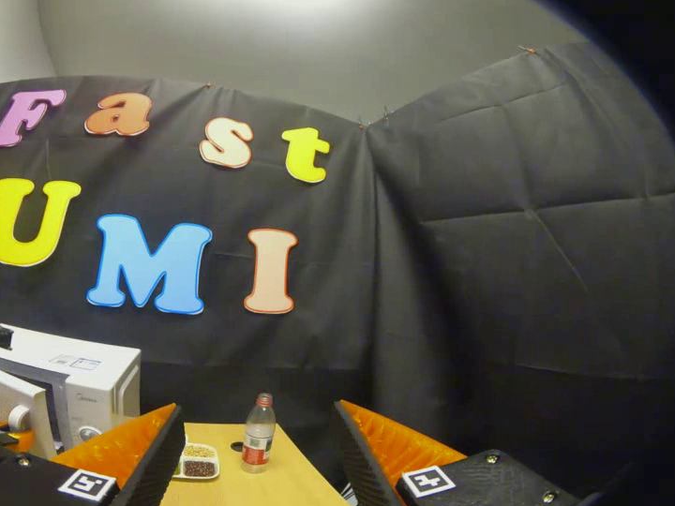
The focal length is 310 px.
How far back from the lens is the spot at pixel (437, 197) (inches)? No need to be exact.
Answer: It's about 30 in away.
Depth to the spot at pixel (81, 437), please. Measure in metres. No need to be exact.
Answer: Depth: 0.25 m.
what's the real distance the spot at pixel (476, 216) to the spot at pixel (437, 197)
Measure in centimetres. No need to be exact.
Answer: Close to 14 cm.
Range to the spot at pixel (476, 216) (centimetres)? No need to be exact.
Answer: 67 cm from the camera.
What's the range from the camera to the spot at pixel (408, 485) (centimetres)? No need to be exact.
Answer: That's 6 cm.
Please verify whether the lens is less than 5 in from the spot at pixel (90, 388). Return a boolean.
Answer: false
